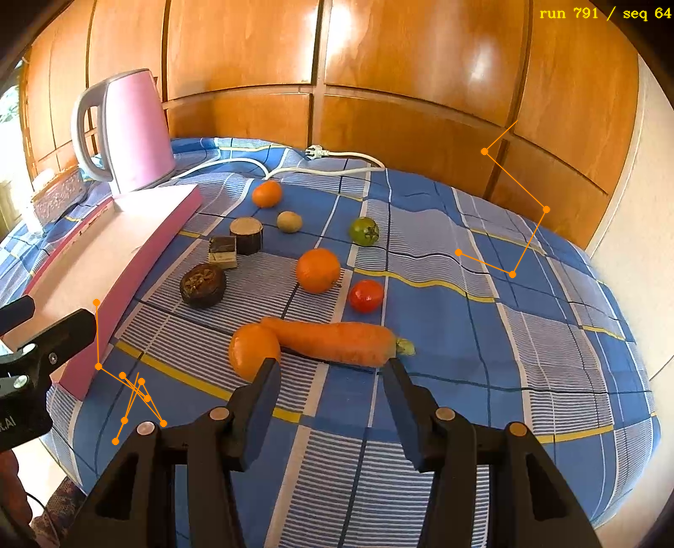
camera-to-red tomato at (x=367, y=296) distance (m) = 0.207
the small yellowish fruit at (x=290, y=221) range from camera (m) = 0.283
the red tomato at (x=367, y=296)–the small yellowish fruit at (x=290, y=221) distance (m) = 0.136
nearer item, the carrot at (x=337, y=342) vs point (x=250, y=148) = carrot at (x=337, y=342)
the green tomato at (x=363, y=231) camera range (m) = 0.273
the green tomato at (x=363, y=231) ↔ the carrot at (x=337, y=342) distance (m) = 0.148
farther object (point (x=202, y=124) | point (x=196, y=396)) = point (x=202, y=124)
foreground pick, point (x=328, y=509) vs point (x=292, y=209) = point (x=328, y=509)
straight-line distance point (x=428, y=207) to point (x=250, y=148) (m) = 0.381
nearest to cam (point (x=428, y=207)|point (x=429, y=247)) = point (x=429, y=247)
